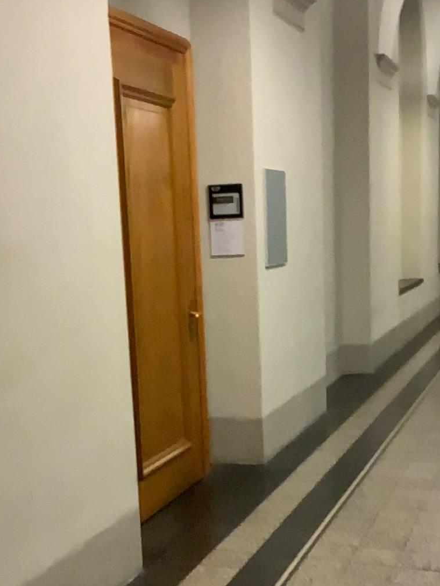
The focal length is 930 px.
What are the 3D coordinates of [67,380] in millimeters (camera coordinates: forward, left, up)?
(3503, 575, -329)

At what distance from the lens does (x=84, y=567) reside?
3.62 m

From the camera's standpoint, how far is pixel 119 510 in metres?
3.89

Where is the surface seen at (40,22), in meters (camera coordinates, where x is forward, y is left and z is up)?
(3.45, 0.64, 0.96)

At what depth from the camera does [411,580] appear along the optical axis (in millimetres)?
3801

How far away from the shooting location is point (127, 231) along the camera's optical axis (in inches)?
187

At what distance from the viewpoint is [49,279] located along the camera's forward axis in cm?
343

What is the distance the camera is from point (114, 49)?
4.76 m

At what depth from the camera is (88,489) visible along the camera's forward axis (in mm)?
3651

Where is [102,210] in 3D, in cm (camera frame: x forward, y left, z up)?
(369, 46, 32)

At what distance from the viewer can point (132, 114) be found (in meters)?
4.76

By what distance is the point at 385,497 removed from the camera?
488 cm
